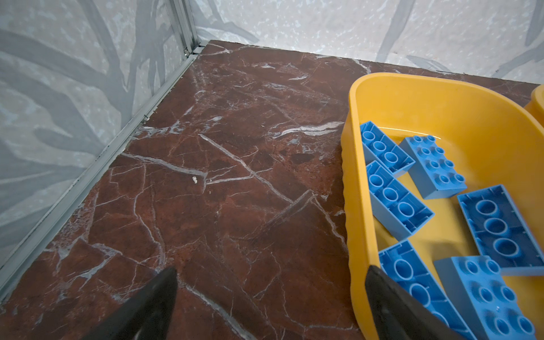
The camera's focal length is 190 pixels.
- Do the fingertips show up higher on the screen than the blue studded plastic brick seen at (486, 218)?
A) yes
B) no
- B) no
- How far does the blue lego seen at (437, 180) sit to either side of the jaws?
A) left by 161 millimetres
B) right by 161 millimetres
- B) right by 161 millimetres
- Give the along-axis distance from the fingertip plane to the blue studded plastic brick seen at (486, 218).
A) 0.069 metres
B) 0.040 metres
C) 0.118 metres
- A) 0.069 metres
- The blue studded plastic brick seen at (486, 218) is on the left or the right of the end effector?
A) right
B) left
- A) right
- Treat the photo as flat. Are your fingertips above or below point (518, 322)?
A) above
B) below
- A) above
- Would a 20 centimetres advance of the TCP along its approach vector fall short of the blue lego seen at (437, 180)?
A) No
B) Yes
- A) No
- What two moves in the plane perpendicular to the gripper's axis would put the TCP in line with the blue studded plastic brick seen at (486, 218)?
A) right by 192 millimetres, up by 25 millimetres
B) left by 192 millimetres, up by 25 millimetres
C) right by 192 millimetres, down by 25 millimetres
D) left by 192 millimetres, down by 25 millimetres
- C) right by 192 millimetres, down by 25 millimetres
